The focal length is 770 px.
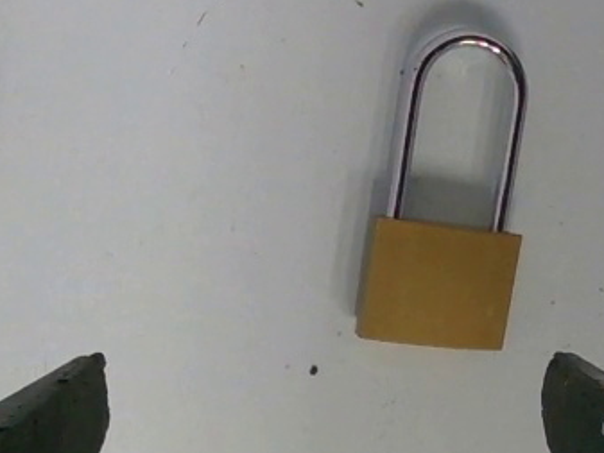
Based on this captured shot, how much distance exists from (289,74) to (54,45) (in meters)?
0.078

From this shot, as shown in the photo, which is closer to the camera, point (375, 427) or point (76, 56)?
point (76, 56)

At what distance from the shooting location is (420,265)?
0.904 feet

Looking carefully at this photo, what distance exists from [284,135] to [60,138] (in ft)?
0.248

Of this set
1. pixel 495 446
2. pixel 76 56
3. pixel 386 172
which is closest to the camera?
pixel 76 56

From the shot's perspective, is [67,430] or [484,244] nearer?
[67,430]

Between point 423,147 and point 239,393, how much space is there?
0.374 ft

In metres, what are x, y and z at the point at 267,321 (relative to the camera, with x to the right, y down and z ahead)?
(-0.012, 0.035, 0.285)

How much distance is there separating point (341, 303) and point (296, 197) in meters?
0.043

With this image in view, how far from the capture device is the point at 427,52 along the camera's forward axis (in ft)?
0.896

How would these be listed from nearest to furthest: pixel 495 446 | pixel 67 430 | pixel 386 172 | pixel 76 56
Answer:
pixel 67 430 → pixel 76 56 → pixel 386 172 → pixel 495 446

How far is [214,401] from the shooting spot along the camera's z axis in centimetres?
28.6

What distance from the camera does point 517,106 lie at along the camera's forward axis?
28.2 centimetres

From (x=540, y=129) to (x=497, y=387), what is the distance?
0.103 m

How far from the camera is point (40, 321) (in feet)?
0.890

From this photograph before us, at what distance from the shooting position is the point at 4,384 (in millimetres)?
272

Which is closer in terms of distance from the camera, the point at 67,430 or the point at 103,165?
the point at 67,430

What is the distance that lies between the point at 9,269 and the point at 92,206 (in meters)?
0.035

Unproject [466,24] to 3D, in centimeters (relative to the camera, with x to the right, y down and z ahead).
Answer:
(6.0, -7.3, 28.1)

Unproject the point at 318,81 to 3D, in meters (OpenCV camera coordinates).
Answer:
(0.006, -0.050, 0.275)

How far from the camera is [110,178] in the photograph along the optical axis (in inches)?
10.56

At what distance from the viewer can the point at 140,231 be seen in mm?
273

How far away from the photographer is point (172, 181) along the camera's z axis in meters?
0.272
